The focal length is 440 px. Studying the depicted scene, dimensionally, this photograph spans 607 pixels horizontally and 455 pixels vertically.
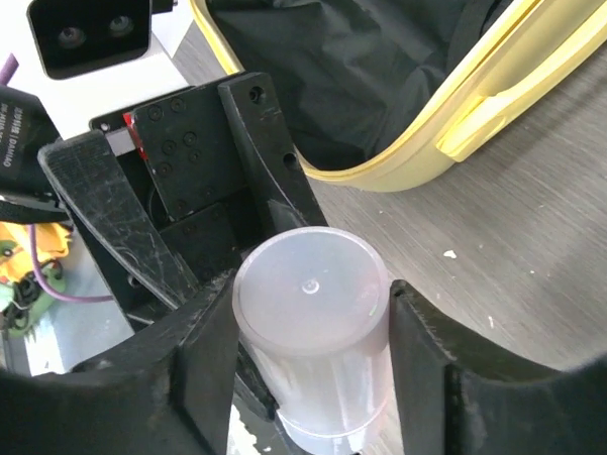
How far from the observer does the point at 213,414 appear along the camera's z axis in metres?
0.098

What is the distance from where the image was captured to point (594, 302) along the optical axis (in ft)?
0.964

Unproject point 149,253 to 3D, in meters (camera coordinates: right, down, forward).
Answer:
(-0.056, 0.010, 0.163)

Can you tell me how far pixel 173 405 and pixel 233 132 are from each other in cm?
14.7

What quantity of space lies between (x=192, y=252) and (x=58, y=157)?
0.070 meters

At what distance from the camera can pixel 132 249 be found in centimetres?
16.2

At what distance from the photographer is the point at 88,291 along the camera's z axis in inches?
31.94

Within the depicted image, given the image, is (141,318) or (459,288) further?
(459,288)

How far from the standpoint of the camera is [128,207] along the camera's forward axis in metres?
0.165

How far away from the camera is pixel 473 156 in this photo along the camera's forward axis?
36.9 centimetres

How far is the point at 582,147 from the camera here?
314mm

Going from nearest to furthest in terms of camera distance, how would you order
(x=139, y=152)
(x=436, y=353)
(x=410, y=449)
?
(x=436, y=353) < (x=410, y=449) < (x=139, y=152)

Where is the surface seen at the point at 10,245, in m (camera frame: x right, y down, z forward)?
(-0.579, 0.036, 0.889)

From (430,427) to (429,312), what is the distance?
0.097 ft

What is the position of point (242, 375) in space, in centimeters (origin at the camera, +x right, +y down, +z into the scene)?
(-2.1, 5.1, 15.2)

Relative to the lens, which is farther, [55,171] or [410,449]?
[55,171]

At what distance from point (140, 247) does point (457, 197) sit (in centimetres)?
28.9

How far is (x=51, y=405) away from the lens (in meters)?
0.046

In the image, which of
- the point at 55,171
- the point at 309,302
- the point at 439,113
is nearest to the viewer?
the point at 309,302

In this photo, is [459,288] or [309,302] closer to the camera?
[309,302]

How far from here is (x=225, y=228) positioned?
0.210 m

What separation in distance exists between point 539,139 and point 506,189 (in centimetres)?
4.5

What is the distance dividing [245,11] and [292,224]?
419 millimetres
